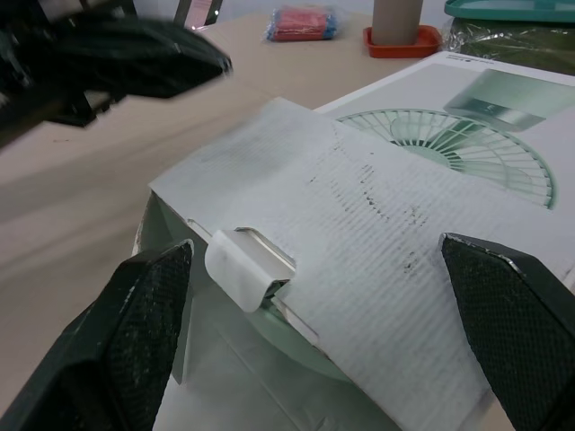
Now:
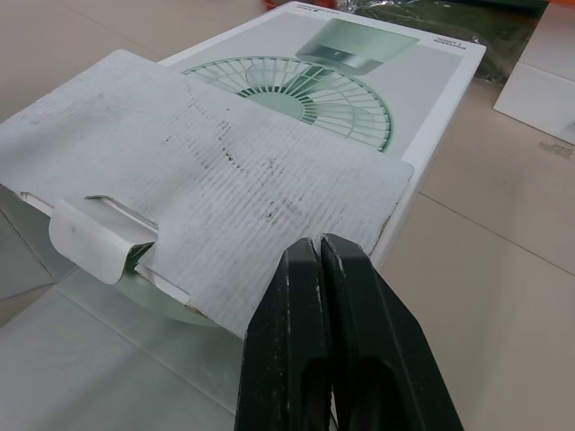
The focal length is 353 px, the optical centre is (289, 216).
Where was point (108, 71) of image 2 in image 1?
[263, 112]
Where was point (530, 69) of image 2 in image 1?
out of view
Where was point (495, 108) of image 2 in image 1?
out of view
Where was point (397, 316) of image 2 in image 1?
on the gripper
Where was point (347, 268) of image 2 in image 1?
on the gripper
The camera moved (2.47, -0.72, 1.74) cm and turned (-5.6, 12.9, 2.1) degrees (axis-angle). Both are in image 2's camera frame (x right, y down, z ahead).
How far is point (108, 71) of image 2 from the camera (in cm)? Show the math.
Same point in image 1: (263, 112)
Lens distortion: small
With the camera's turn undone = (263, 112) rotated by (5.6, -12.9, -2.1) degrees = (173, 70)
Shift in x = 173 - 108 = 65 px
Pixels from centre = 173 - 289 = -116 px
Depth = (focal length * move right - pixels from centre * move ahead) / shift = (353 * 2.47 - (-116) * 1.74) / 65 = (871.91 - (-201.84)) / 65 = 1073.75 / 65 = 16.5 cm
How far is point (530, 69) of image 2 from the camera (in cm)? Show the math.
Same point in image 1: out of view, so can't triangulate
Depth by eye ~ 31.2 cm
